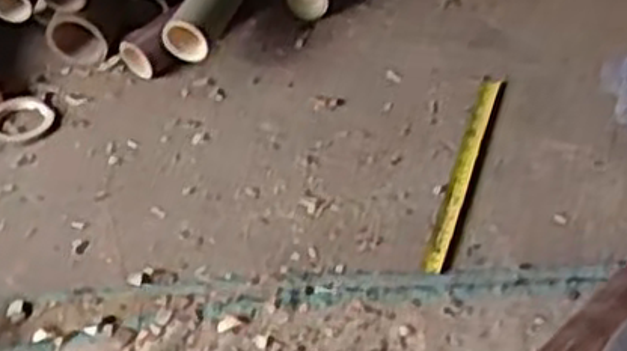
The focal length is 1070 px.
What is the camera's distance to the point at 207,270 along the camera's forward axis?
100.5cm

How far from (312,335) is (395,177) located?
21.9cm

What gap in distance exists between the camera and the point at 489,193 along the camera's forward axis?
106.7 centimetres

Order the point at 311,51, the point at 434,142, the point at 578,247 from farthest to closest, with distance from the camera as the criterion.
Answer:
the point at 311,51
the point at 434,142
the point at 578,247

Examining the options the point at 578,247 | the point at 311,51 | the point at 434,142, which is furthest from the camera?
the point at 311,51

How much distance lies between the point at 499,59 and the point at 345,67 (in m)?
0.17

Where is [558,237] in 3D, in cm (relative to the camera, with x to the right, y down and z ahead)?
(23.1, 5.8, 101.6)

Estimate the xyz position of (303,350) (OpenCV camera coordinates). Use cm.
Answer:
(-0.9, 15.2, 93.1)

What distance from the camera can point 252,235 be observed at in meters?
1.04

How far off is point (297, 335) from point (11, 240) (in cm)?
32.0

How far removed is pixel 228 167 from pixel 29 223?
0.21 metres

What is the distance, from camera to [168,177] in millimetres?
1104

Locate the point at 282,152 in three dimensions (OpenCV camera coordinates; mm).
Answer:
(-32, -24, 1122)

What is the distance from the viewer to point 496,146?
1106 mm

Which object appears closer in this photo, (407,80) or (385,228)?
(385,228)

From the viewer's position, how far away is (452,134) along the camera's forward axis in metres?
1.13

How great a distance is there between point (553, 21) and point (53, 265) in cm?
64.6

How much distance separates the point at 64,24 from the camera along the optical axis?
1217 mm

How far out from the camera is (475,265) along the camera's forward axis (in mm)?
996

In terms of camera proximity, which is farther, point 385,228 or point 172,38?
point 172,38

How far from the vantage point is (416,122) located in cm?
114.5

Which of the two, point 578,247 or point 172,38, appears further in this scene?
point 172,38

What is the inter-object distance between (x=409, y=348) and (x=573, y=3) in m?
0.55
